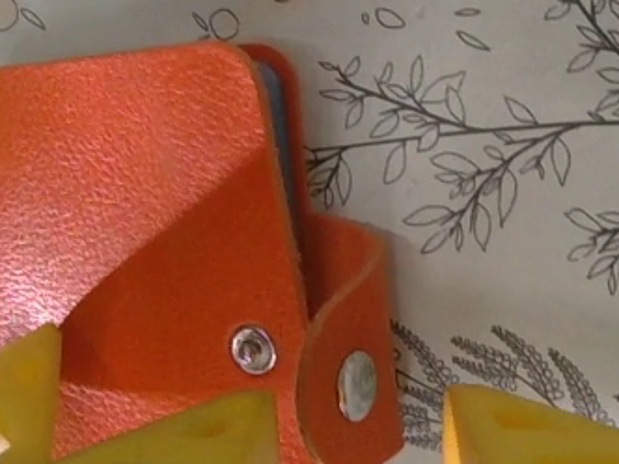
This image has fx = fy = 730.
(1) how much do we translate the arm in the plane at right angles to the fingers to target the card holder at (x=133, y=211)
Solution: left by 1.5 inches; up by 0.4 inches
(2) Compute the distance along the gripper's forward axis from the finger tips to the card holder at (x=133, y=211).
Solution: 1.5 inches
